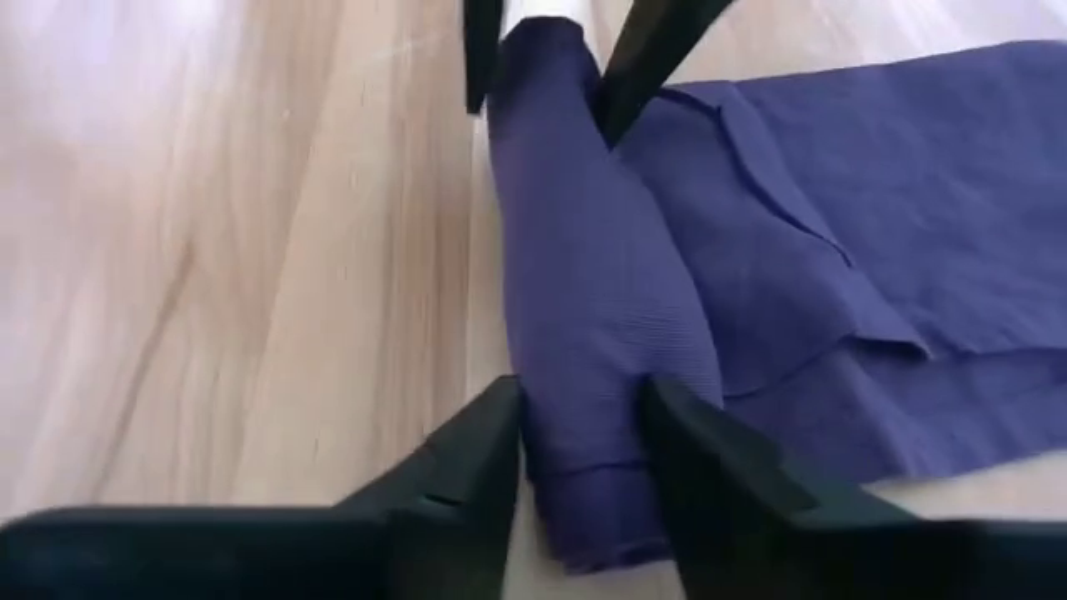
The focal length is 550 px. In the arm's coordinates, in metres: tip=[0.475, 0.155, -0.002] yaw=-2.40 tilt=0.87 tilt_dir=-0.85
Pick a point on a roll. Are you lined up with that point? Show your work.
Roll: pixel (582, 285)
Where the gripper would land, going straight down: (587, 394)
Offset right in the picture ~ -0.002 m
Offset up in the picture ~ 0.018 m
Picture right, in the arm's axes = (cos(yaw), sin(yaw)) = (cos(-2.40), sin(-2.40)) = (-0.737, -0.675)
Picture up, in the arm's axes = (-sin(yaw), cos(yaw)) = (0.675, -0.737)
Move = offset right * picture right + offset up * picture up = -0.002 * (-0.737, -0.675) + 0.018 * (0.675, -0.737) = (0.014, -0.012) m
Target = tip + move = (0.475, 0.155) + (0.014, -0.012) = (0.489, 0.143) m
Distance to move = sqrt(0.014**2 + (-0.012)**2) = 0.018 m
Lined up (within 0.02 m)? 0.018 < 0.02, so yes
